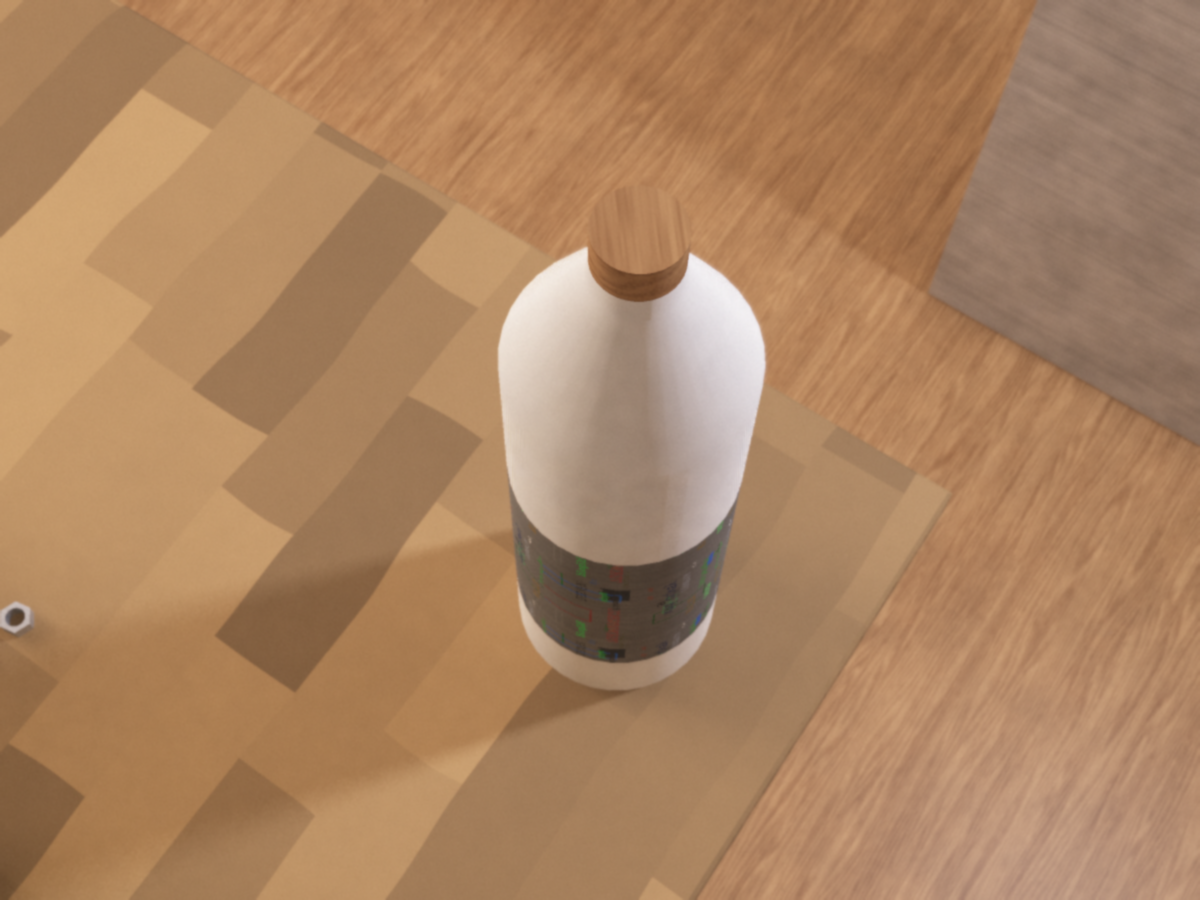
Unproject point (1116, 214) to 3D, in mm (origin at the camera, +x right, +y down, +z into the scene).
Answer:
(492, -225, 1620)

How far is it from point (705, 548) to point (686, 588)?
0.032 m

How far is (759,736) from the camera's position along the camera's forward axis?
2.444ft

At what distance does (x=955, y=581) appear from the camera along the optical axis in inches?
69.87

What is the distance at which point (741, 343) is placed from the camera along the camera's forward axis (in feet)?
1.782

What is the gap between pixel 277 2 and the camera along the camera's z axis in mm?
2079

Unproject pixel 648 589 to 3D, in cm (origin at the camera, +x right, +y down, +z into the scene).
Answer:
(1.8, 5.2, 63.8)

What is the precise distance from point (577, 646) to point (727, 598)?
0.094m

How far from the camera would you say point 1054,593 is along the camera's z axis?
5.809 ft

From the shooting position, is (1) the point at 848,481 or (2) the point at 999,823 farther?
(2) the point at 999,823

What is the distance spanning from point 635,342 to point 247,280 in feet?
1.245

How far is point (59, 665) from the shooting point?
0.754m

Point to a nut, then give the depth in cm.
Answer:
[10, 613], 76.0 cm

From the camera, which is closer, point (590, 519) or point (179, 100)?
point (590, 519)

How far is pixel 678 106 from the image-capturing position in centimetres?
202.2

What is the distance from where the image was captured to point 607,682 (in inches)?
29.24

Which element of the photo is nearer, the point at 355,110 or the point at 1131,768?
the point at 1131,768

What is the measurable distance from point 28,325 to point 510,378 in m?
0.373
